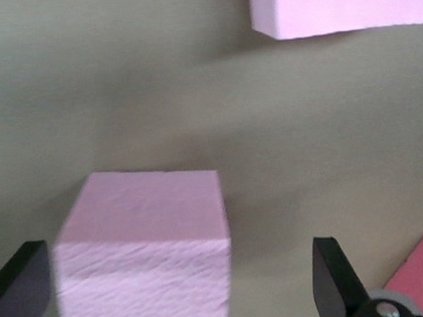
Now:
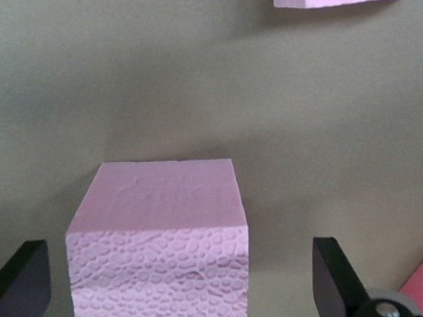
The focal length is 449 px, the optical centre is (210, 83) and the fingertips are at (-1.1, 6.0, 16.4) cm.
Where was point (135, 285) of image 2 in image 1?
[121, 294]
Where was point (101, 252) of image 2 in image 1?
[90, 262]
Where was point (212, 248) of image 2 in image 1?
[194, 260]
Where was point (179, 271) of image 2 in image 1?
[162, 281]
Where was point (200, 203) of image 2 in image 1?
[184, 215]
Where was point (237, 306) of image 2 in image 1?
[216, 315]
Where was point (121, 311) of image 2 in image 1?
out of view
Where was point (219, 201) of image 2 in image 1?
[202, 214]
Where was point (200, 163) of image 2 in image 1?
[185, 175]
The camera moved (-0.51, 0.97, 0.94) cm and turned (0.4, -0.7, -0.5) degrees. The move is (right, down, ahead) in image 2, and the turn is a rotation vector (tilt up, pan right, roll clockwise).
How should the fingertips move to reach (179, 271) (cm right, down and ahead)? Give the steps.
Match in image 1: (162, 281)
Lens distortion: small
With the camera's turn undone = (162, 281) rotated by (-0.4, 0.7, 0.5) degrees = (166, 284)
Parallax in x = 166 - 179 = -13 px
Pixels from centre = 166 - 210 = -44 px
Depth = (focal length × move right - pixels from centre × move ahead) / parallax = (449 × (-0.51) - (-44) × 0.94) / (-13) = (-228.99 - (-41.36)) / (-13) = -187.63 / (-13) = 14.4 cm
Right of the camera = (x - centre x) × depth / focal length = (179 - 210) × 14.4 / 449 = -1.0 cm
Down from the camera = (y - centre y) × depth / focal length = (271 - 83) × 14.4 / 449 = 6.0 cm
Offset = (right, down, depth) - fingertips = (-1.0, 6.0, 14.4) - (-1.1, 6.0, 16.4) = (0.1, 0.0, -2.0) cm
Between the fingers? yes
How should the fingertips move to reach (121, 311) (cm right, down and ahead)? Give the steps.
Match in image 1: out of view, so can't triangulate
Estimated depth ≈ 14.8 cm
Right of the camera = (x - centre x) × depth / focal length = (121 - 210) × 14.8 / 449 = -2.9 cm
Down from the camera = (y - centre y) × depth / focal length = (311 - 83) × 14.8 / 449 = 7.5 cm
Offset = (right, down, depth) - fingertips = (-2.9, 7.5, 14.8) - (-1.1, 6.0, 16.4) = (-1.8, 1.5, -1.6) cm
Between the fingers? maybe
